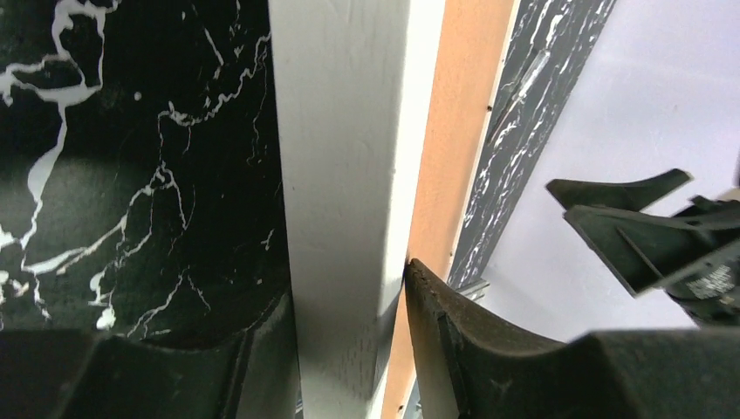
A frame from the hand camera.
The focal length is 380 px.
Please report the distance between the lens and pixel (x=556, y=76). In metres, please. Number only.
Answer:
0.572
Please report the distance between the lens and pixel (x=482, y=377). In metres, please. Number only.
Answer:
0.054
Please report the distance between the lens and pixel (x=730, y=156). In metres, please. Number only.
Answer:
0.612
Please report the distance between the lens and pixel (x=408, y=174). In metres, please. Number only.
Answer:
0.089
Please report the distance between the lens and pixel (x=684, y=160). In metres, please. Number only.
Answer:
0.644
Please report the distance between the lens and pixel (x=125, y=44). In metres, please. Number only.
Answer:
0.147
